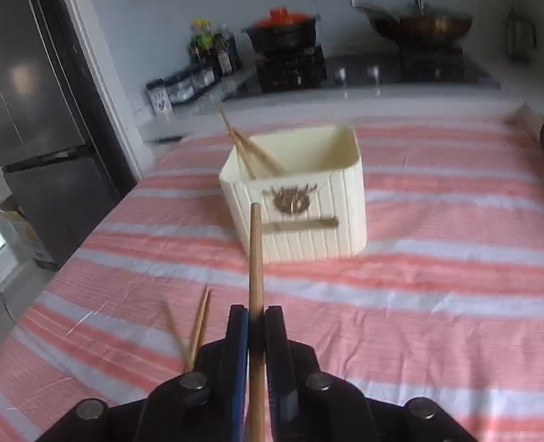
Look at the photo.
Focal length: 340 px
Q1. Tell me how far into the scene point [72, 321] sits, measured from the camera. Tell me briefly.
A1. Approximately 413 mm.

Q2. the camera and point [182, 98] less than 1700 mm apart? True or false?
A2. True

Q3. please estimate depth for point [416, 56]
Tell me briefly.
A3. Point [416, 56] sits about 781 mm away.

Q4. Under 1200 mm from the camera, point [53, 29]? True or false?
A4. True

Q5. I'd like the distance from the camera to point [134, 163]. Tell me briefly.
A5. Somewhere near 929 mm.

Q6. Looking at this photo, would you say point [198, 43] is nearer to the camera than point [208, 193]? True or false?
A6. False

